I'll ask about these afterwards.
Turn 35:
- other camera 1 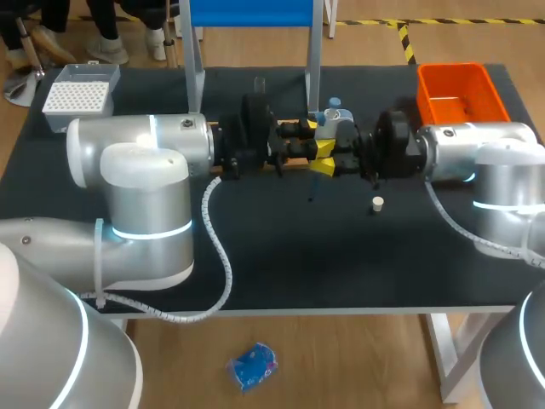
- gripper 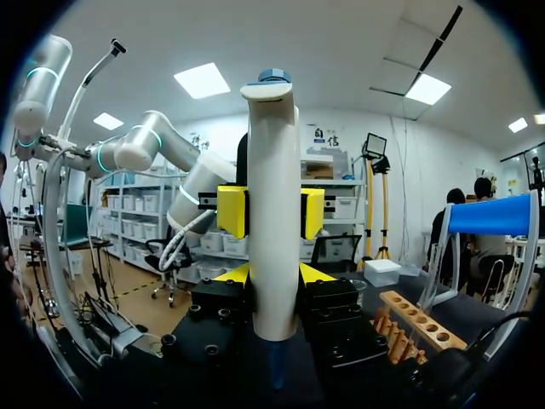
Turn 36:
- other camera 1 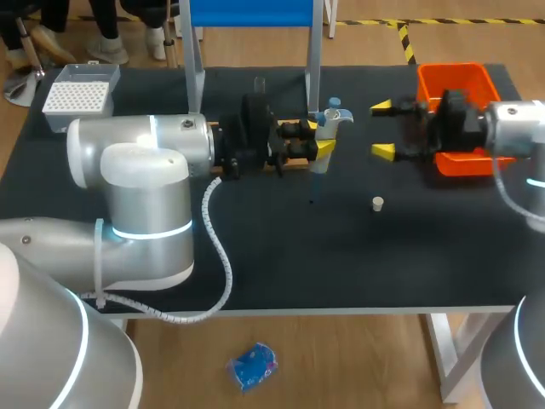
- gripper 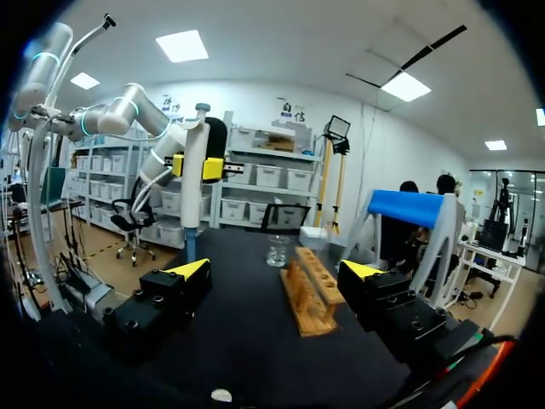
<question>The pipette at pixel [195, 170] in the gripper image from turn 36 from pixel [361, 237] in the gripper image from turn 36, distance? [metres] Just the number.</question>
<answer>2.99</answer>
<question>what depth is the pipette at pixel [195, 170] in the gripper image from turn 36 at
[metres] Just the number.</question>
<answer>0.18</answer>
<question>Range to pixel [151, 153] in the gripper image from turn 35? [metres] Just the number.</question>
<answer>0.43</answer>
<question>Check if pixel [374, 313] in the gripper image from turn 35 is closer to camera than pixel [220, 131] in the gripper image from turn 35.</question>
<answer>Yep.</answer>
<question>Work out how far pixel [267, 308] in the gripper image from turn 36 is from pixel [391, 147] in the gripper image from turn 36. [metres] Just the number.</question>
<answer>3.32</answer>
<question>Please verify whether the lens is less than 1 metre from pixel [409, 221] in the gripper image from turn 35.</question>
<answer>Nope.</answer>
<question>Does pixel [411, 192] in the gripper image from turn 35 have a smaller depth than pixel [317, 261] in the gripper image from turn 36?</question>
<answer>Nope.</answer>
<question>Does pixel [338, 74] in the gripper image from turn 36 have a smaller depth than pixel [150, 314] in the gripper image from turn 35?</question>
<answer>Nope.</answer>
